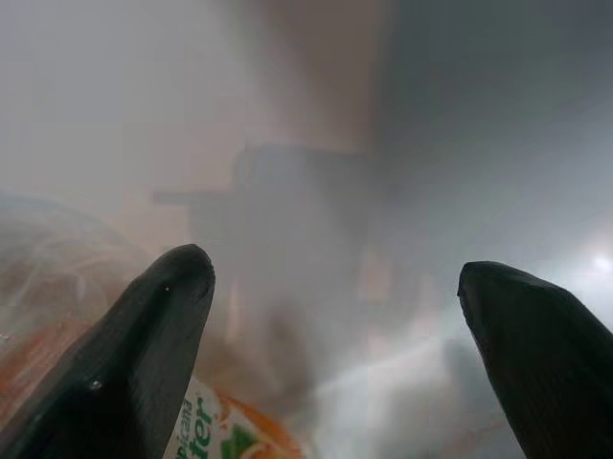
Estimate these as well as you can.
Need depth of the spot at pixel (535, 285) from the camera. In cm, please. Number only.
7.7
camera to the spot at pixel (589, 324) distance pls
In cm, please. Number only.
6.7
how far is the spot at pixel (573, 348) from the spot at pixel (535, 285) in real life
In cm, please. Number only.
1.5
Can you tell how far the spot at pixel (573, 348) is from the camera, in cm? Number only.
6.5
